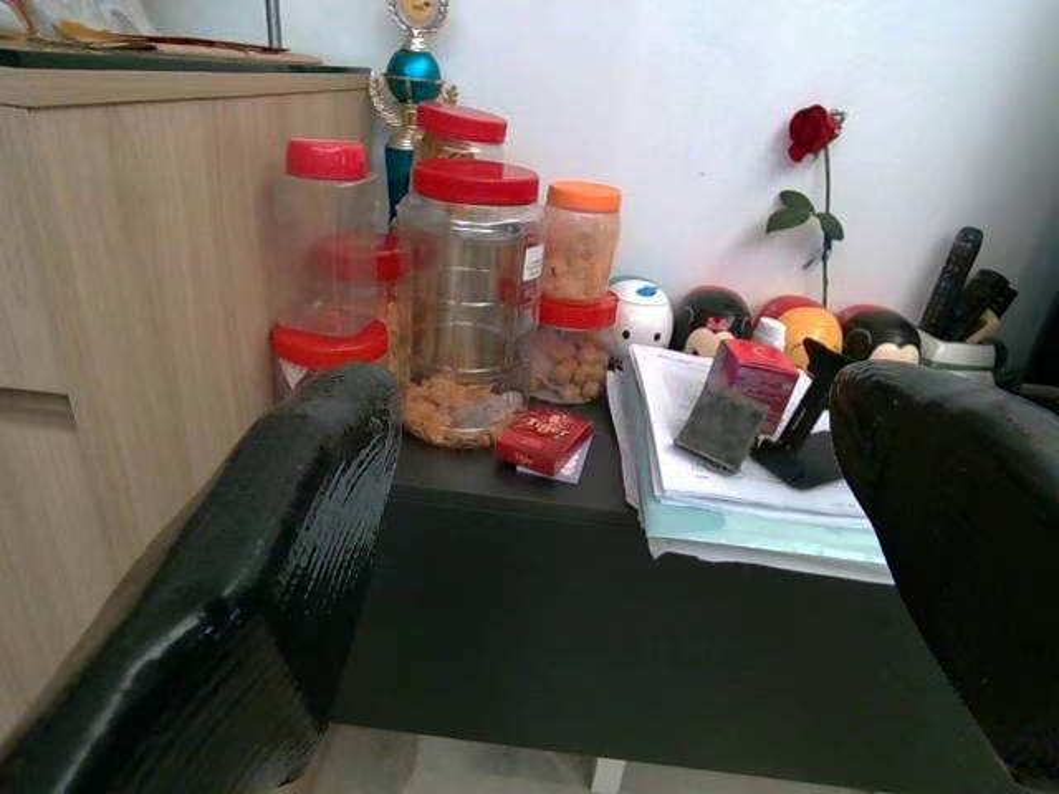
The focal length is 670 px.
- 0.04 m of clearance, enough for the small red packet located at (545, 440)? Return JSON.
- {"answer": false}
- Along the viewing direction, how far away is the small red packet located at (545, 440)? I need it in meters. Return JSON.
- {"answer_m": 0.618}
